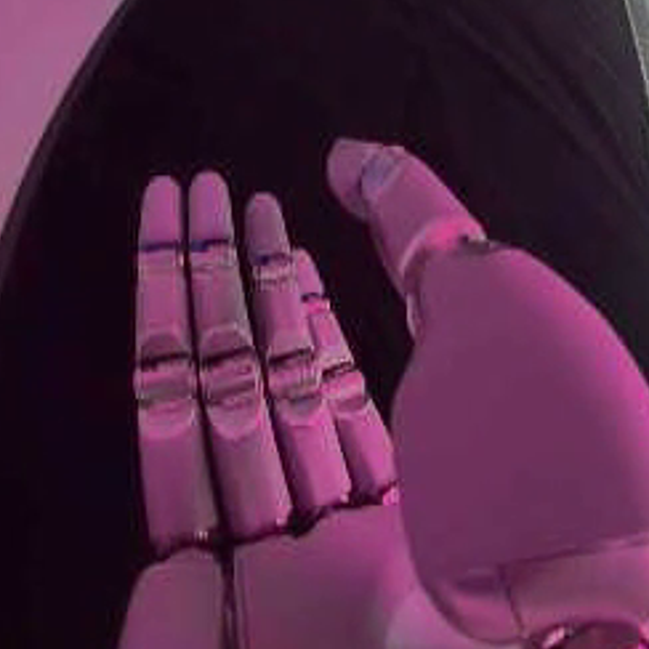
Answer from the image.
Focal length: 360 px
The image puts the spot at pixel (559,41) at a depth of 987 millimeters.
The image puts the spot at pixel (581,182) at a depth of 906 millimeters.
The image puts the spot at pixel (557,59) at a depth of 956 millimeters.
The image puts the spot at pixel (530,49) at a depth of 905 millimeters.
In the real scene, the spot at pixel (530,49) and the spot at pixel (559,41) are separated by 258 millimeters, point to point.
The segment joining the spot at pixel (581,182) and the spot at pixel (557,59) has a length of 405 millimeters.
